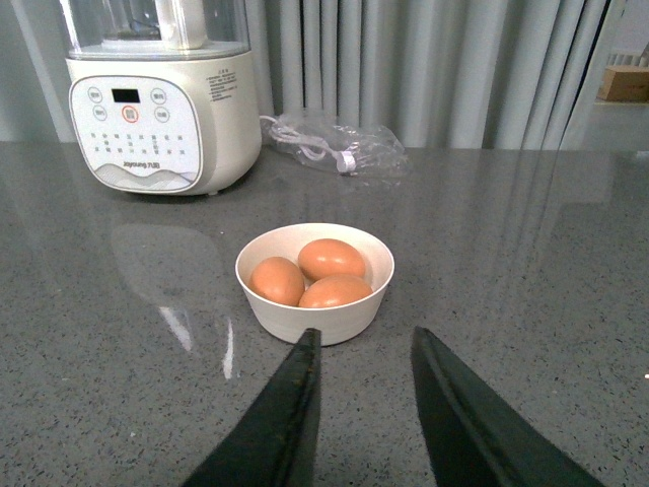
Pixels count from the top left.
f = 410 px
gap fingertips the white bowl at column 315, row 309 - 15.7 centimetres
